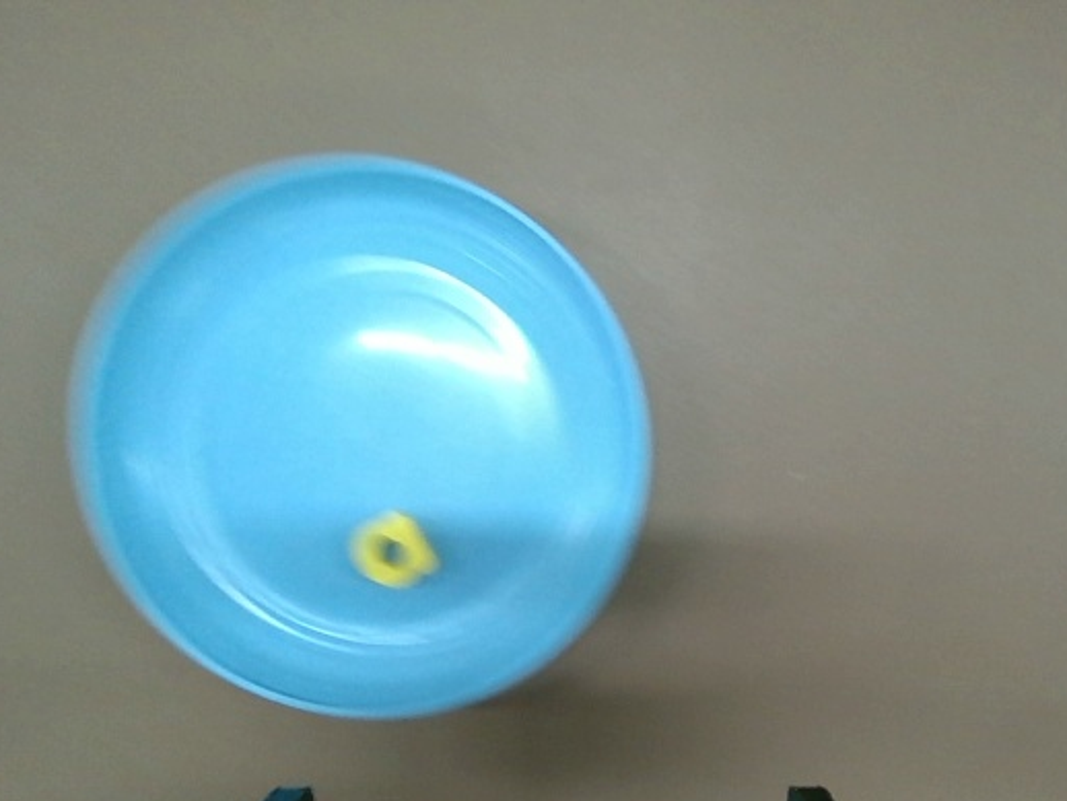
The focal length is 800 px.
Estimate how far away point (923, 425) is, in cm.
31.6
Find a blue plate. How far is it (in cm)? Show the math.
Pixel: (361, 447)
Endpoints: (71, 436), (647, 436)
Size in pixels = 647 - 71 = 576 px
True size ≈ 20.0 cm
Depth = focal length * true size / size in pixels = 800 * 20.0 / 576 = 27.8 cm
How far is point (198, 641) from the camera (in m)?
0.286
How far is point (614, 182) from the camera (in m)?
0.299
